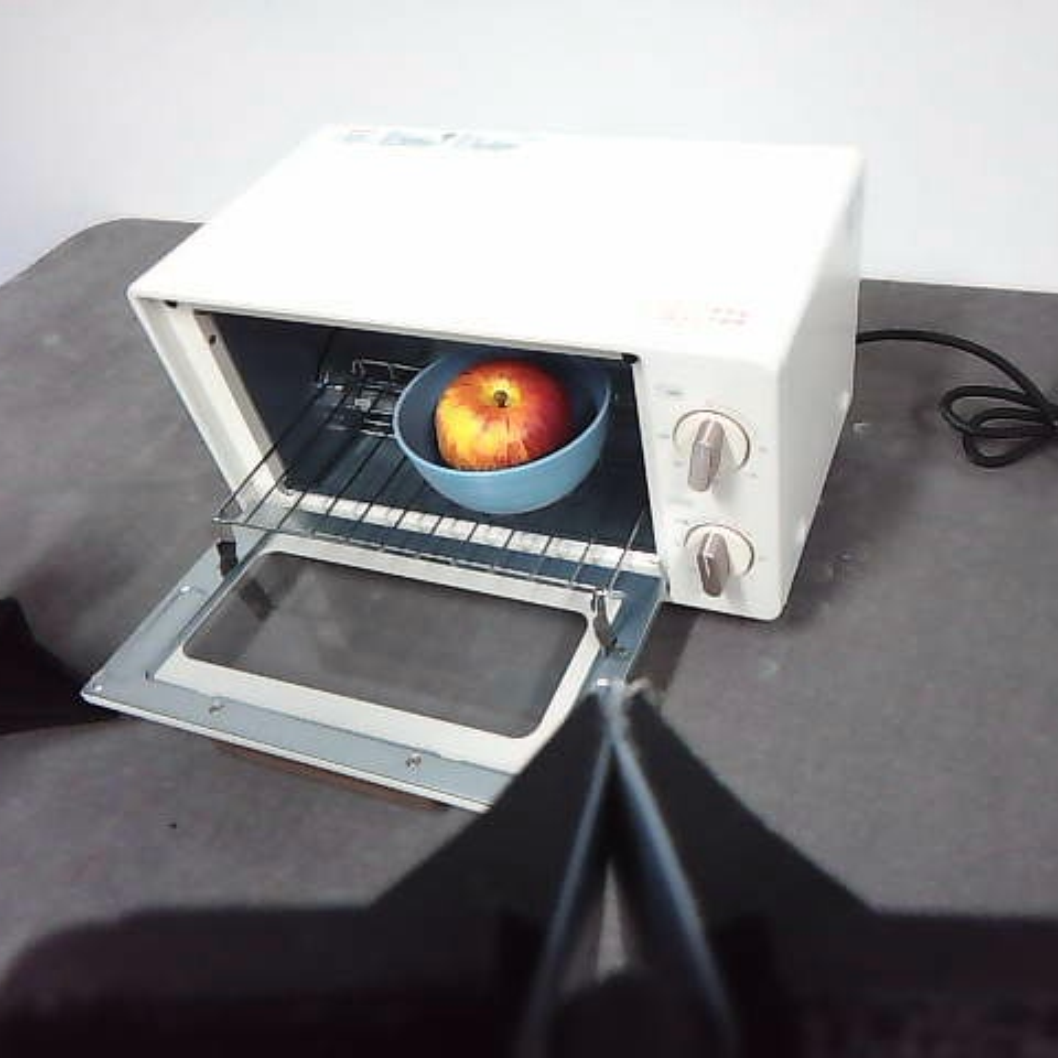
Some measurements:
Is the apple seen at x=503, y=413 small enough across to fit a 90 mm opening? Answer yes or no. Yes
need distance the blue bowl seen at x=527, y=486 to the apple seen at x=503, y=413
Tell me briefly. The distance is about 41 mm.
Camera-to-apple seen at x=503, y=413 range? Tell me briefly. 514 mm.
